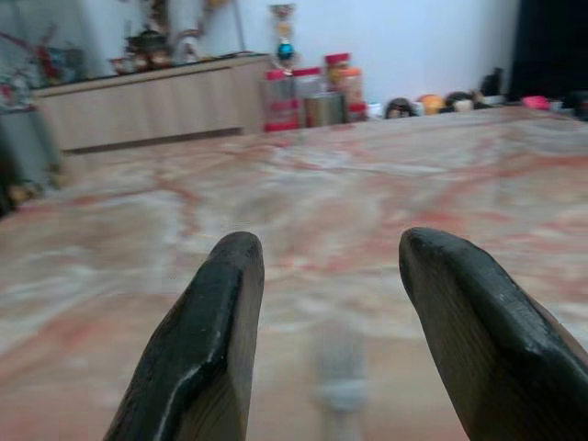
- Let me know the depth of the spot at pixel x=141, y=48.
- 40.1 inches
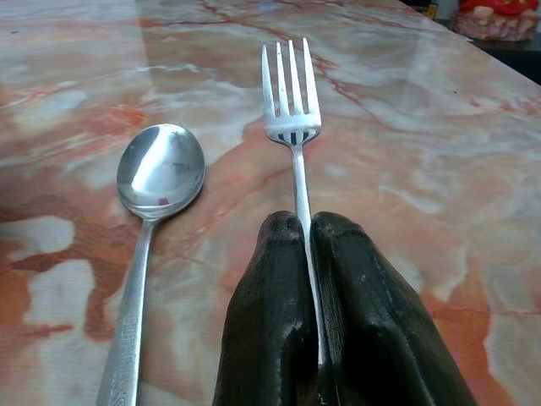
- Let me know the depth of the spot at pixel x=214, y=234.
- 5.8 inches
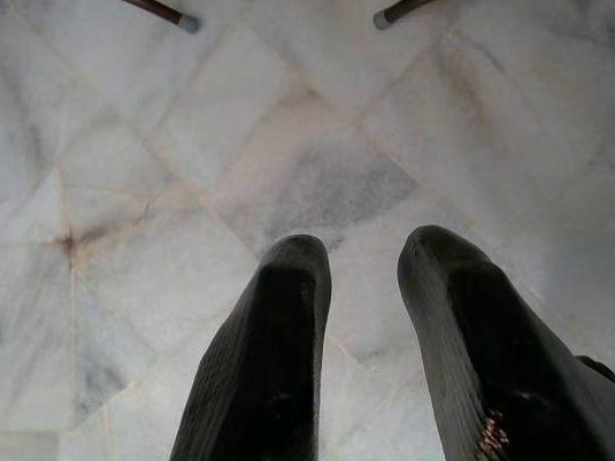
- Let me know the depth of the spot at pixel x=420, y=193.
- 26.8 inches
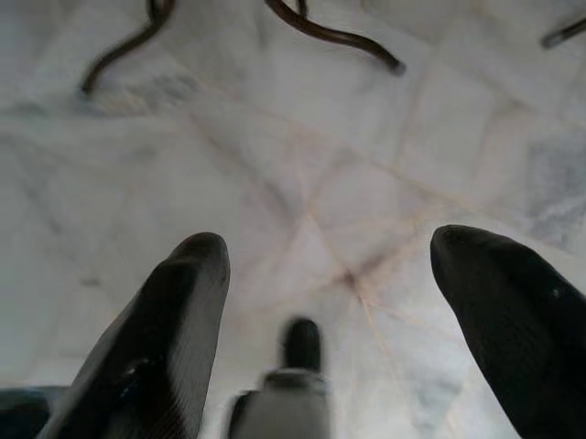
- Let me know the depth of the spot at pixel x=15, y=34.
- 33.5 inches
